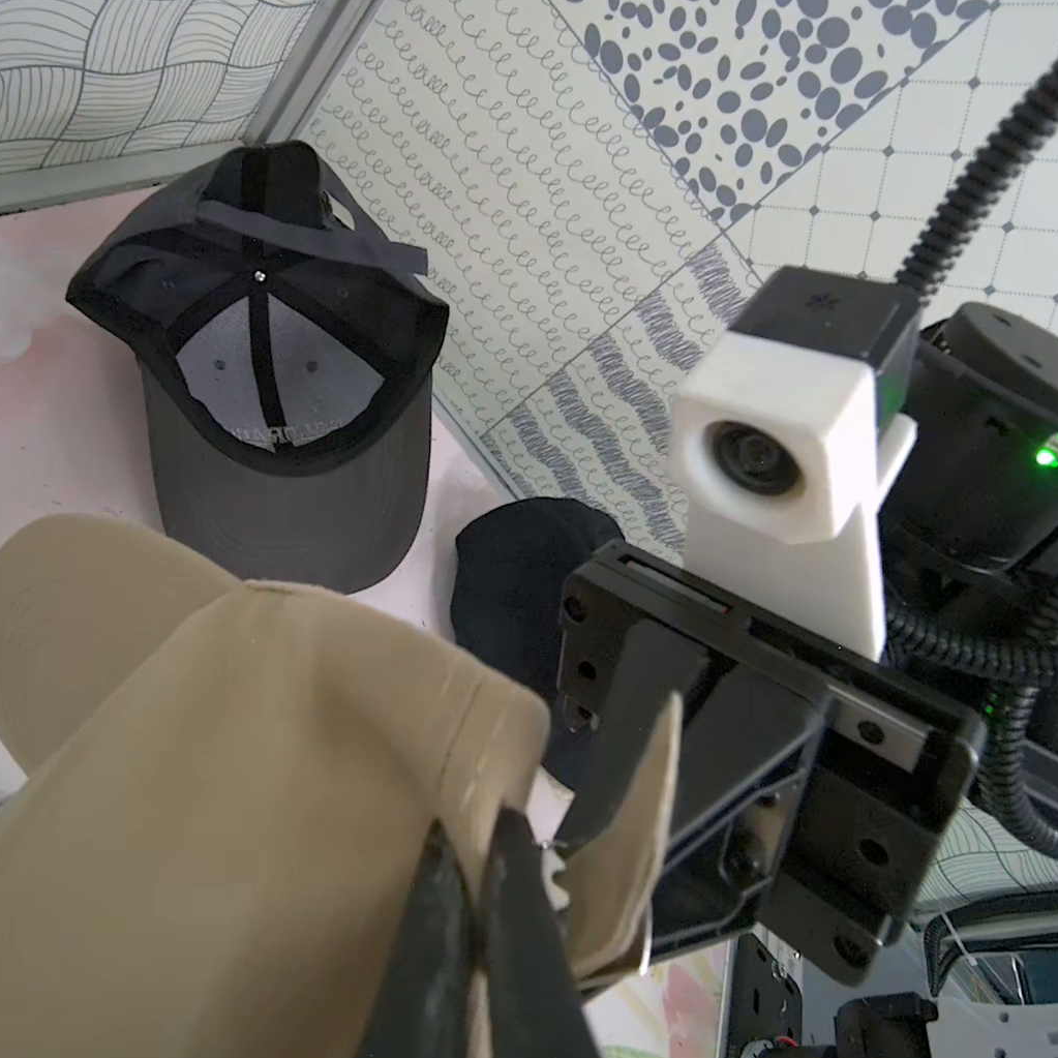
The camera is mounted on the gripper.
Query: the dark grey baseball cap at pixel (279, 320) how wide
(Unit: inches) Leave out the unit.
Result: 7.7
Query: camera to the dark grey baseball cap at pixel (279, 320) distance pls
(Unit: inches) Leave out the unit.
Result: 20.1
